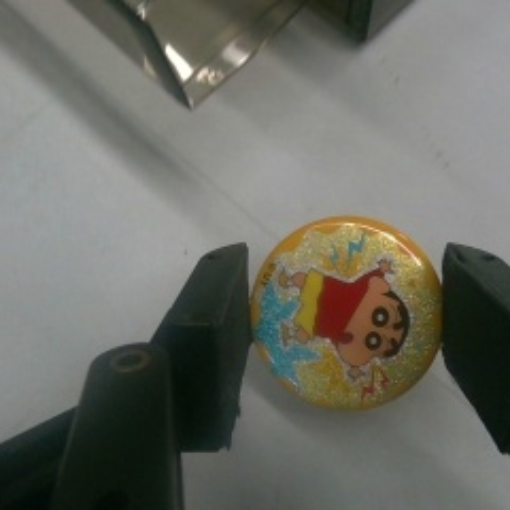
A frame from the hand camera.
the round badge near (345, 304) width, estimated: 3.7 centimeters
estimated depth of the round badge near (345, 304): 8.8 centimeters
